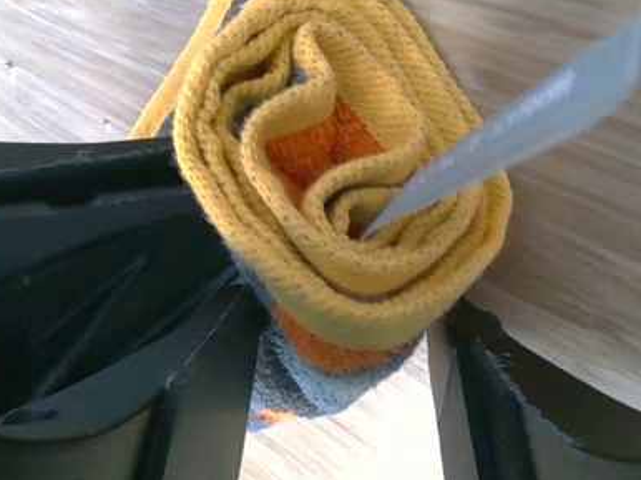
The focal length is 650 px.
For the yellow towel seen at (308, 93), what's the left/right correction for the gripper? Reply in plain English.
Best guess: 0.2 in to the left.
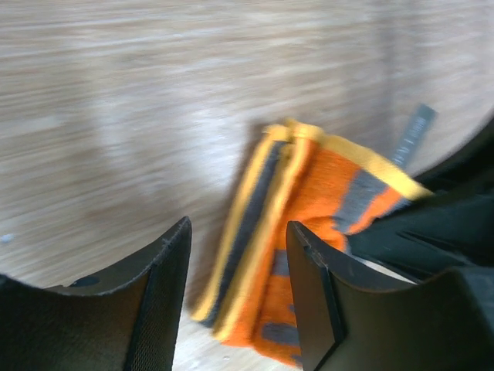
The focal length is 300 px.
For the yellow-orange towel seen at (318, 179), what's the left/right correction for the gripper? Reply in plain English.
Best guess: 1.6 in to the right.
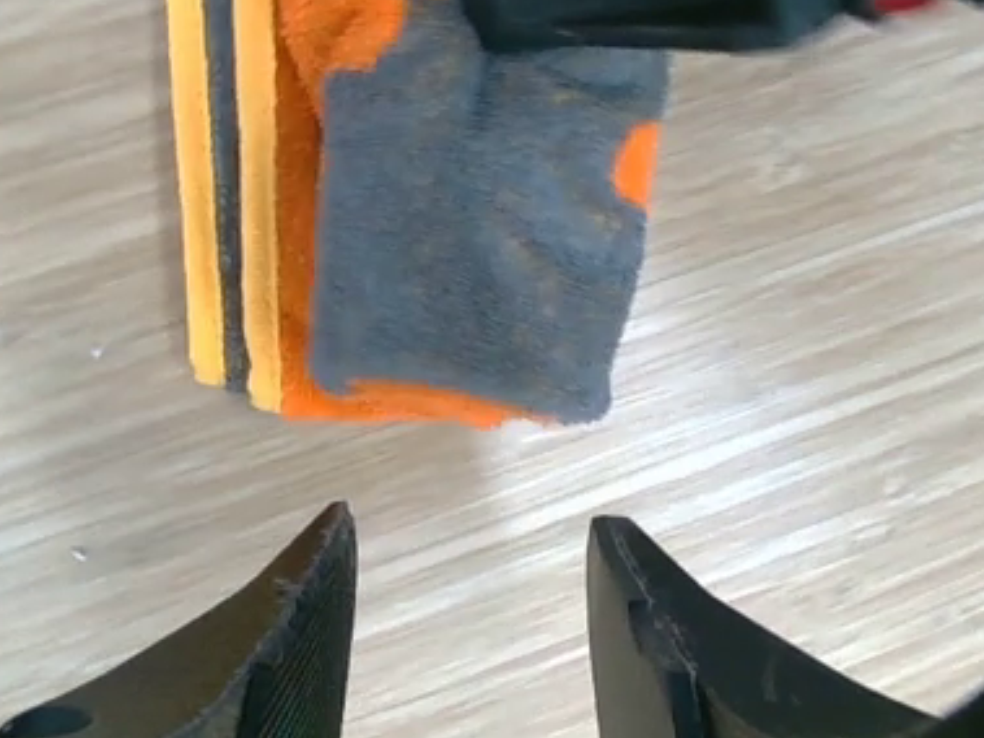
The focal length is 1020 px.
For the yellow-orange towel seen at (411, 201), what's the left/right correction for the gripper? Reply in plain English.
Best guess: 0.5 in to the left.
